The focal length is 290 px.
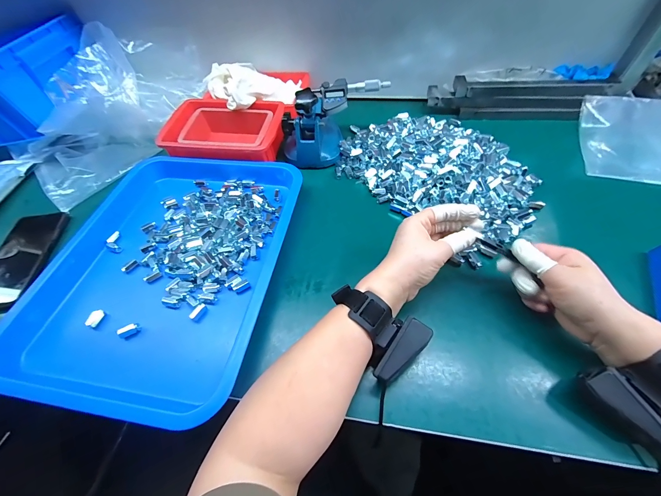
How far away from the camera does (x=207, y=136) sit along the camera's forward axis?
0.576m

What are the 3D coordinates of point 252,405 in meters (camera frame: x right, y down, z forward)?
(-0.067, 0.135, 0.250)

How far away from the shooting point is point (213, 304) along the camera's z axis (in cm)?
37.2

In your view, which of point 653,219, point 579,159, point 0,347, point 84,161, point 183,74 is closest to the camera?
point 0,347

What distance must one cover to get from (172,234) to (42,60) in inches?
16.84

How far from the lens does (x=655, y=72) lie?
0.571 m

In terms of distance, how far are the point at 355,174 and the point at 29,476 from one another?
1.178 meters

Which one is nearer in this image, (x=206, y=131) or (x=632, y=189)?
(x=632, y=189)

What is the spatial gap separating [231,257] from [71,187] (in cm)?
37.2

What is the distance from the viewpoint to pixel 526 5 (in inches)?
19.86

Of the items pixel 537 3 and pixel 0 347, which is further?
pixel 537 3

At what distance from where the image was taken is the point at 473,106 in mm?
568

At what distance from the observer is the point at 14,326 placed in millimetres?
347

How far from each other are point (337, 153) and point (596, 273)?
1.300 ft

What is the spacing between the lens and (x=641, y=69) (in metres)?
0.505

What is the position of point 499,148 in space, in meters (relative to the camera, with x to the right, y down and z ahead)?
(0.283, -0.167, 0.490)

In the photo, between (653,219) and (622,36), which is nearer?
(653,219)

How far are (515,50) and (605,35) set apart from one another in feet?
0.443

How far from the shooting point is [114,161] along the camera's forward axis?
22.36 inches

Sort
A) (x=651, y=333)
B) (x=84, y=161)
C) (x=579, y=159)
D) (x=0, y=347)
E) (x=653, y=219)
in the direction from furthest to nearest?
(x=84, y=161) → (x=579, y=159) → (x=653, y=219) → (x=0, y=347) → (x=651, y=333)

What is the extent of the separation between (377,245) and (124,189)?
42.8cm

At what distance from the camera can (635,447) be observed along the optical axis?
26.4 centimetres

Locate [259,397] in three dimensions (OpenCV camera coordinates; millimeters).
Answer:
(-61, 129, 252)
